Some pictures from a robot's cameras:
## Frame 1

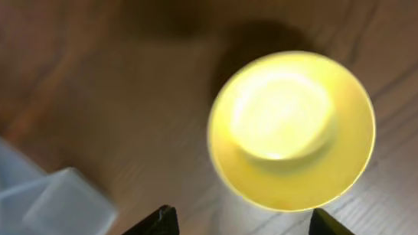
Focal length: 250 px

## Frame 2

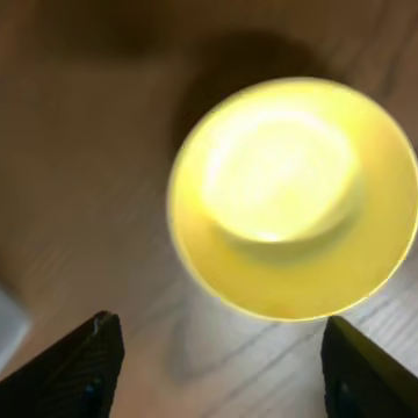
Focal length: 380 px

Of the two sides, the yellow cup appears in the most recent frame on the right.
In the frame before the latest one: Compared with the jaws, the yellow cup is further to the right in the image.
